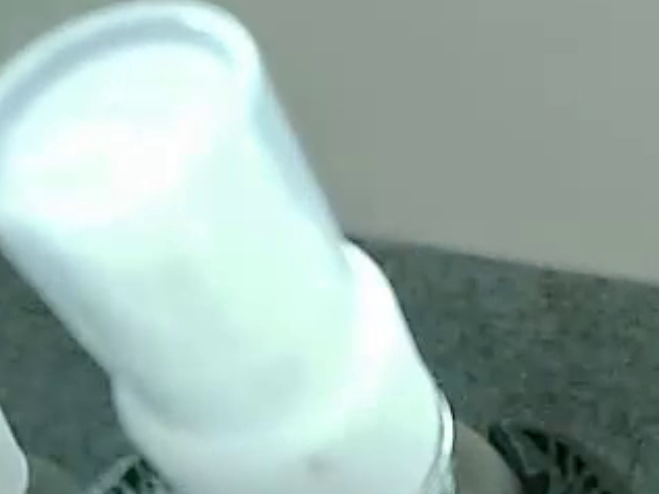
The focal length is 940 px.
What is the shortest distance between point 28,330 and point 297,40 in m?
0.135

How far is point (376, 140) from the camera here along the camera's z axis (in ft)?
1.122

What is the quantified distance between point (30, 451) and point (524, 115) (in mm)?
191

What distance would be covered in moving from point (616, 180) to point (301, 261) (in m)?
0.268

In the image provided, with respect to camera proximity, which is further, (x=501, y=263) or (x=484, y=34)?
(x=501, y=263)

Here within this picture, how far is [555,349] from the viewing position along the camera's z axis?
0.315 meters

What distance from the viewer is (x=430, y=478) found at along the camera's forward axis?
0.095 meters

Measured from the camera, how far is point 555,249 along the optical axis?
1.140ft

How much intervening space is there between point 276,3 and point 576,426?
0.171 m

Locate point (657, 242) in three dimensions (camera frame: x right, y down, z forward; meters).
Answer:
(0.119, -0.002, 0.333)

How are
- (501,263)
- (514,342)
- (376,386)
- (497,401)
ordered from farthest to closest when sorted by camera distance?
(501,263), (514,342), (497,401), (376,386)

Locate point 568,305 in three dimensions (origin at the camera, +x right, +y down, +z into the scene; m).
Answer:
(0.086, 0.021, 0.333)

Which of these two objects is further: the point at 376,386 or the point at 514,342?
the point at 514,342

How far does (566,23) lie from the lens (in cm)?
29.4

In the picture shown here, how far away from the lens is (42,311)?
33.7 cm

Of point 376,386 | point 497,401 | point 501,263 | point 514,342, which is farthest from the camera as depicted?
point 501,263

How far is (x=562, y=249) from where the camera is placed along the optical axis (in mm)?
347

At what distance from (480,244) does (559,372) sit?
67 mm

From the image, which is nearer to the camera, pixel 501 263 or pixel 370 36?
pixel 370 36

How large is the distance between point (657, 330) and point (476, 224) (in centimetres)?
7.7

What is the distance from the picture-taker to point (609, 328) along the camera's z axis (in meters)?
0.323

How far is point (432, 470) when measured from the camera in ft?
0.311

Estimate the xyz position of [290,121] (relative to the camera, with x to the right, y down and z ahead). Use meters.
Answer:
(-0.014, -0.046, 0.348)
